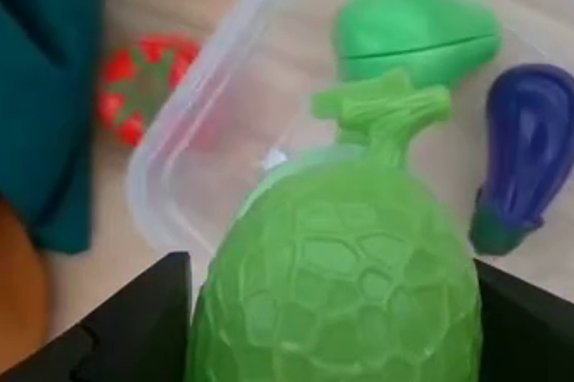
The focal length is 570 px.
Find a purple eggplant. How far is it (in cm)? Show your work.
Location: (524, 146)
Edge pixels: (524, 236), (543, 64)
Apparent size = √((543 - 524)² + (236 - 64)²) = 173 px
Real size ≈ 6.3 cm
Distance = focal length · real size / apparent size = 570 · 6.3 / 173 = 20.8 cm
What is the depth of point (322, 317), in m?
0.079
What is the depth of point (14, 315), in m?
0.302
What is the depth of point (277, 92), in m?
0.270
